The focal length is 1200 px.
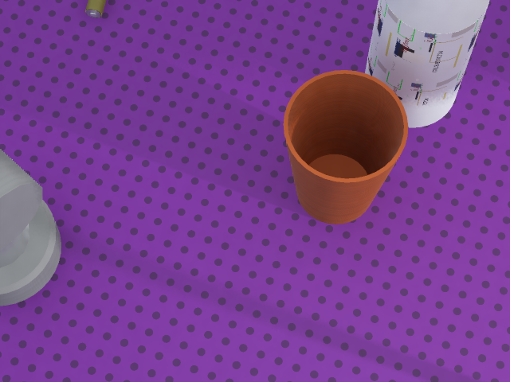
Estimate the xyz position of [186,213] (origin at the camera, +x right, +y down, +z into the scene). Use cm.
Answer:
(-5.3, 1.8, 93.3)

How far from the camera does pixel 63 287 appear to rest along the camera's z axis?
0.909 metres

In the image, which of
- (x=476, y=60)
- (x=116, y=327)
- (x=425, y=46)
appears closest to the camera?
(x=425, y=46)

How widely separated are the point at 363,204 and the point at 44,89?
281 mm

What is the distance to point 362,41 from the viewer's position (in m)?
0.991

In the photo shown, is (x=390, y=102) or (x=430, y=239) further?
(x=430, y=239)

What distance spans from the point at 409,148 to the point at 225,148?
0.481 ft

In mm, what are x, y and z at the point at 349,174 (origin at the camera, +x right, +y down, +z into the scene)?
(74, -13, 941)

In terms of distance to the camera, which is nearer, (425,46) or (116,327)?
(425,46)

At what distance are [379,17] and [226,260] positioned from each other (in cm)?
21.8

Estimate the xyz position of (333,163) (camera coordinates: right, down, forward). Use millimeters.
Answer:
(62, -22, 945)

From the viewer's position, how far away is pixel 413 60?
33.91 inches

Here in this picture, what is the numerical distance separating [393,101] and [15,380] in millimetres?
343

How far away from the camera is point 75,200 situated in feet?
3.072

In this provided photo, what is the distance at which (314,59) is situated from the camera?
3.231 ft

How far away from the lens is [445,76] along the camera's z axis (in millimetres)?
887

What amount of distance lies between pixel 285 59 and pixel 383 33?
0.457 feet

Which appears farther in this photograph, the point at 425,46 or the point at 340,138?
the point at 340,138

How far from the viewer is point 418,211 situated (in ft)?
3.064

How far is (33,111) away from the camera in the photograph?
3.169 ft

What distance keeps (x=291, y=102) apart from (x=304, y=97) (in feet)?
0.056

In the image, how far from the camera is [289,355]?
890 mm

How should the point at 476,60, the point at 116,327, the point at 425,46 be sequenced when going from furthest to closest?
the point at 476,60 → the point at 116,327 → the point at 425,46
